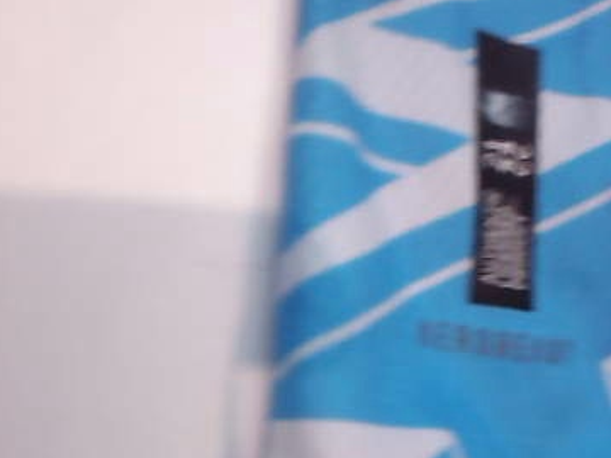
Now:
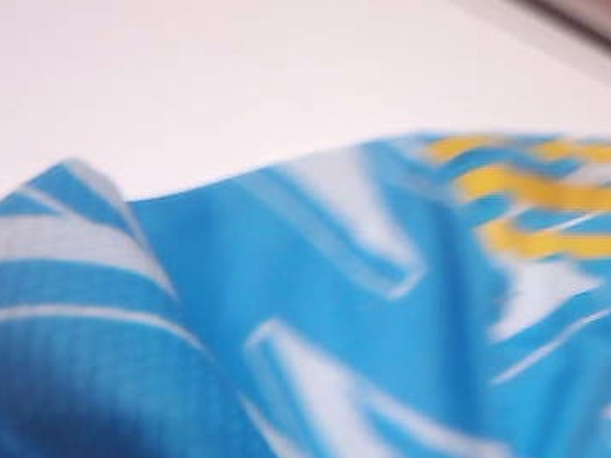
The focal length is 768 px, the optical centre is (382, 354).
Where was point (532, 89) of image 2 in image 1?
out of view
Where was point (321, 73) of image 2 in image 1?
out of view
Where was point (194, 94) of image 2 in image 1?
out of view
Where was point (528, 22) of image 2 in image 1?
out of view
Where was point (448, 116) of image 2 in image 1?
out of view
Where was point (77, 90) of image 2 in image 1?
out of view
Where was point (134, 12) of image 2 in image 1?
out of view
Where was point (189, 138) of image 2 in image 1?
out of view
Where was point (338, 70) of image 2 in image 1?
out of view
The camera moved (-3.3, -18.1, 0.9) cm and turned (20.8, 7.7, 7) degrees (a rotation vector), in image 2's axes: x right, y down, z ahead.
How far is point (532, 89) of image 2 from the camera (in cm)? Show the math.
In image 1: out of view, so can't triangulate
Estimated depth ≈ 32.0 cm
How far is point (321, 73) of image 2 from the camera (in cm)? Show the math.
In image 1: out of view, so can't triangulate
Estimated depth ≈ 25.1 cm
